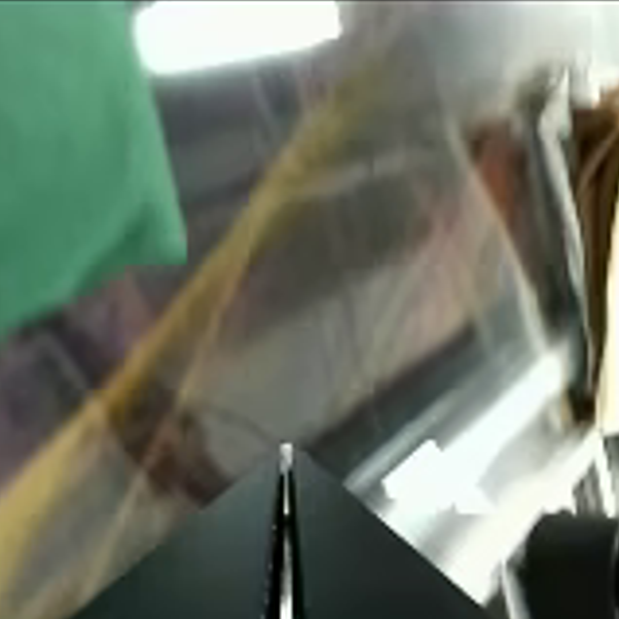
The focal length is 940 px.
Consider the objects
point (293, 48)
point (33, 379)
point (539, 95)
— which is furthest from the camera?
point (539, 95)

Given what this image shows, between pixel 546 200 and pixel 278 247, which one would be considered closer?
pixel 278 247

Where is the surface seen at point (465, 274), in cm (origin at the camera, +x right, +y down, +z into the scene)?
(11.8, -2.7, 71.6)

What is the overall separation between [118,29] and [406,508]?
14.34 inches

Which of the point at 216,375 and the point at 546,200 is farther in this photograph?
the point at 546,200

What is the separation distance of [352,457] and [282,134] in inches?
7.96

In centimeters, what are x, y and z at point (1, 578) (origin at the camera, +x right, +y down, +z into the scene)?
(-12.6, 11.0, 37.5)

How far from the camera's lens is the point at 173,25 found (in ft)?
1.550

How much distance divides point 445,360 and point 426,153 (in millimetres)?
150

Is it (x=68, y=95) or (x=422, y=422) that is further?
(x=422, y=422)

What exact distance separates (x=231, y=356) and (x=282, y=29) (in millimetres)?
195

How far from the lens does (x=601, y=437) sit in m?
0.896

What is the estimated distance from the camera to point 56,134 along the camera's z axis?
39.4 cm

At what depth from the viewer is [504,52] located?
791 millimetres

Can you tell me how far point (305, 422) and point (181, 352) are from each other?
0.110 meters

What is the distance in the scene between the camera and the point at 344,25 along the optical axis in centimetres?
59.8

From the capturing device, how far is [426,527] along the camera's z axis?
650 mm

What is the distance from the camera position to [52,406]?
1.315 ft

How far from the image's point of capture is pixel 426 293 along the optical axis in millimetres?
668

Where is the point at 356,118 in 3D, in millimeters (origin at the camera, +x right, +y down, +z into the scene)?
(30, -122, 603)

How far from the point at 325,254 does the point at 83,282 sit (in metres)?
0.191

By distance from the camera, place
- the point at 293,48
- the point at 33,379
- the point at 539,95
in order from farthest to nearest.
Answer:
the point at 539,95
the point at 293,48
the point at 33,379

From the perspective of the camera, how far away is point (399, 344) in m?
0.634
